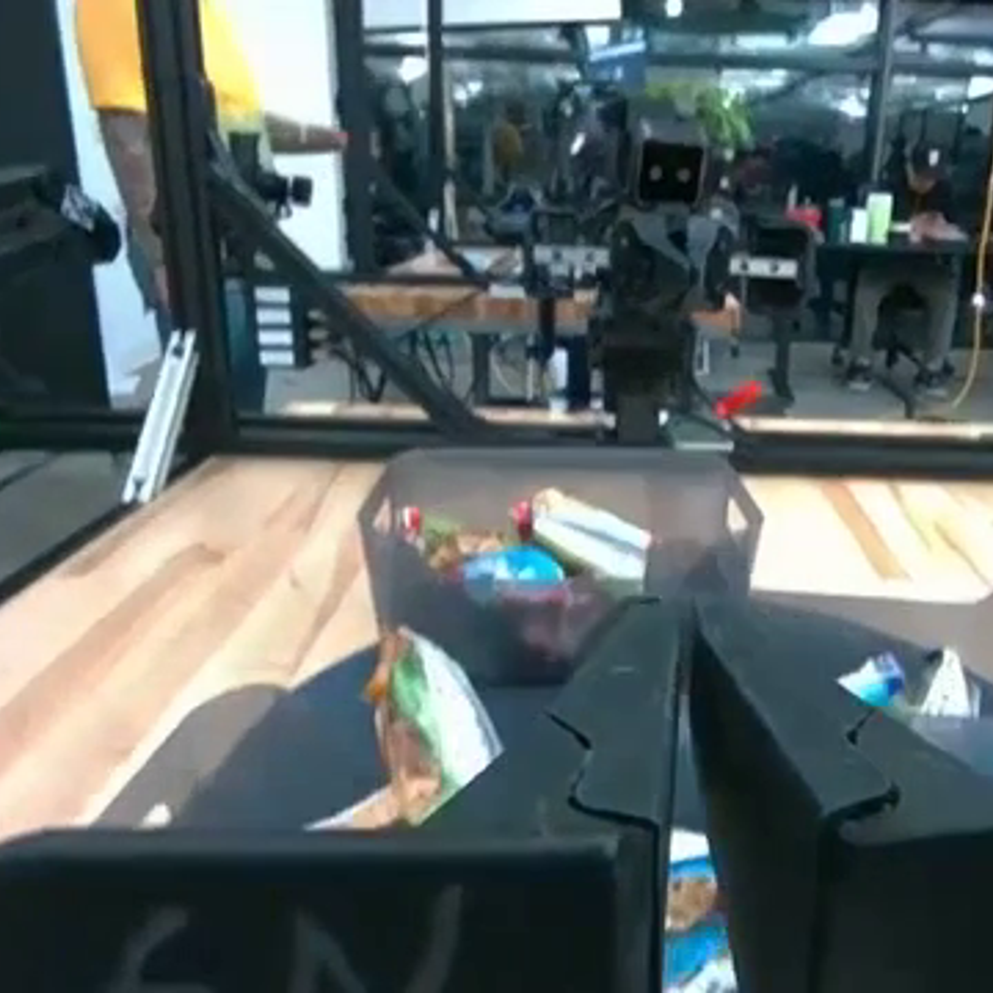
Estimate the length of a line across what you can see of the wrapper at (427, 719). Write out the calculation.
True size ≈ 3.2 cm
Edges: (379, 735), (479, 702)
Size in the image = sqrt((479 - 379)^2 + (735 - 702)^2) = 105 px
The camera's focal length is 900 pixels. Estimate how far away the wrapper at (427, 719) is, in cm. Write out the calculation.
Depth = focal length * true size / size in the image = 900 * 3.2 / 105 = 27.4 cm
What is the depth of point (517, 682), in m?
0.437
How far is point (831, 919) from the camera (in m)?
0.061
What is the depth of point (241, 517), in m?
0.638
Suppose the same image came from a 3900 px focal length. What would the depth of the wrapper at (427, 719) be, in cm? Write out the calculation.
Depth = focal length * true size / size in the image = 3900 * 3.2 / 105 = 118.9 cm
